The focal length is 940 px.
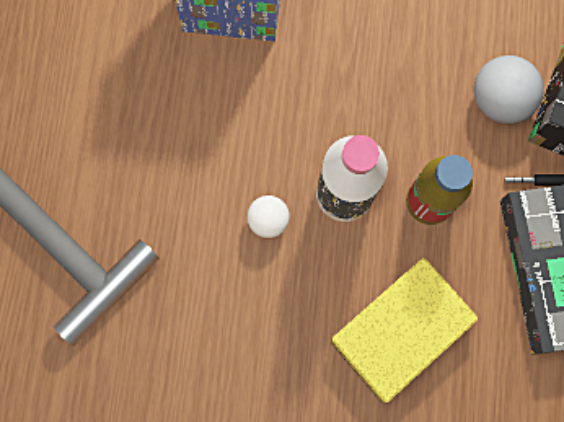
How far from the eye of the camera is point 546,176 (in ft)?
2.994

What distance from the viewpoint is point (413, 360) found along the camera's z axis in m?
0.856

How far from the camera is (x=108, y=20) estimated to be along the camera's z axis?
0.945 metres

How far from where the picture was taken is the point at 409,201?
35.22 inches

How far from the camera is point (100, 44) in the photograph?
37.01 inches
